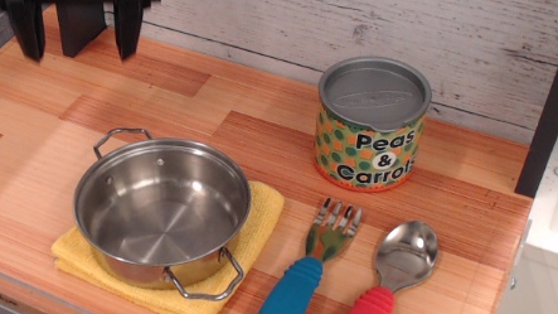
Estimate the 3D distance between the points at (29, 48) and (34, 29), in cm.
1.5
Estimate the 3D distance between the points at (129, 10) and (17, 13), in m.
0.066
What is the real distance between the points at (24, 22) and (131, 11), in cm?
6.4
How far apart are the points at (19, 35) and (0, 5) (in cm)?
2.0
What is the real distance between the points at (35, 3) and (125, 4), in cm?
5.3
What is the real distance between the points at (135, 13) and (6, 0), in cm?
7.5
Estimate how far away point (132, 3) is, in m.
0.454
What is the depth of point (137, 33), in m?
0.473
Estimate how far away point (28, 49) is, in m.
0.472
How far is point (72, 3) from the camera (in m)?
0.461
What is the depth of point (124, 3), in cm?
45.4
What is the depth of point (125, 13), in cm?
45.9
